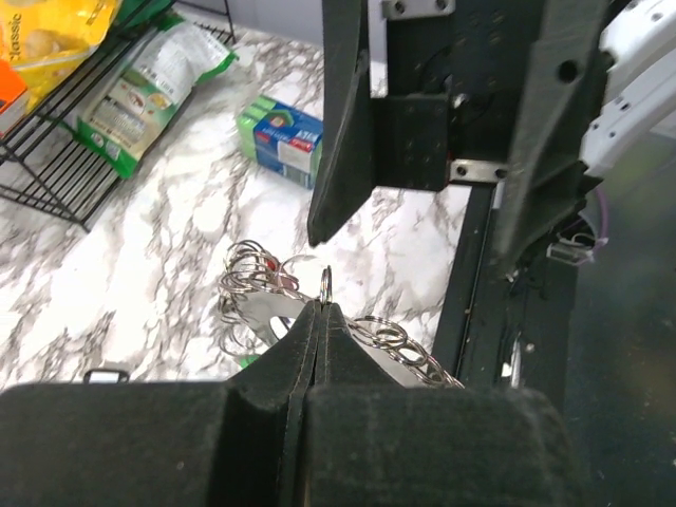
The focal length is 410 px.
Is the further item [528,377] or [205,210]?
[205,210]

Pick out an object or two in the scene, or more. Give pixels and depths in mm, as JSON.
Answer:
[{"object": "yellow chip bag", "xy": [49, 32], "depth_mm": 440}]

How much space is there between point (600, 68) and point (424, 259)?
0.400m

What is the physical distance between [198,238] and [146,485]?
551 mm

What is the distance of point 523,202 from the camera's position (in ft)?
0.476

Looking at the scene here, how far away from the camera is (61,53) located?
1.376 ft

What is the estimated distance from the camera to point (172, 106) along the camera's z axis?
1.910ft

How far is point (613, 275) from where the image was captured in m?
0.557

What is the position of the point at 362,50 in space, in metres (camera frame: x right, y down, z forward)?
(0.010, -0.097, 0.191)

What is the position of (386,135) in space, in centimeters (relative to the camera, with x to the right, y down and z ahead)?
(2.4, -6.6, 22.3)

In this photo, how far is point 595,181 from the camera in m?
0.452

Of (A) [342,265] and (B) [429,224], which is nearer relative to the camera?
(A) [342,265]

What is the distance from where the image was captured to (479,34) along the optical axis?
183 millimetres

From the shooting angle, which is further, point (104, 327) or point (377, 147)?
point (104, 327)

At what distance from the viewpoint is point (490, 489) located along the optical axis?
2.8 centimetres

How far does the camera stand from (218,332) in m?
0.493

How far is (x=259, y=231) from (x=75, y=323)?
0.805 ft

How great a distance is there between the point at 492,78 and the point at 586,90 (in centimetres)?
4.4
